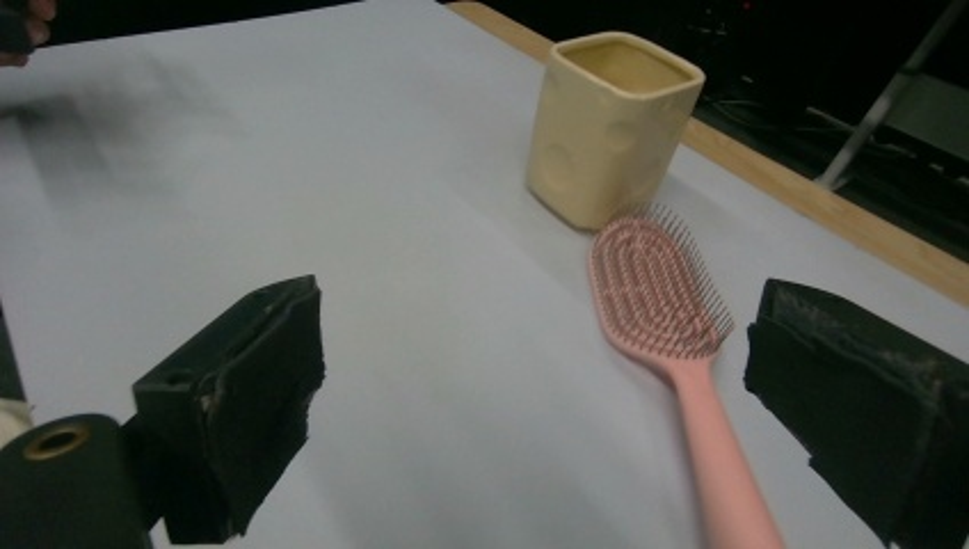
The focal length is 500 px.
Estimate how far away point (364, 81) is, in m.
0.484
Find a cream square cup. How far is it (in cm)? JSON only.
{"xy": [613, 126], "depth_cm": 29.5}
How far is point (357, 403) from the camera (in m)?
0.253
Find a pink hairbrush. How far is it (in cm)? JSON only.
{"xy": [673, 344], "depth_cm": 27.8}
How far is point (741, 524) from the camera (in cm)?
20.6
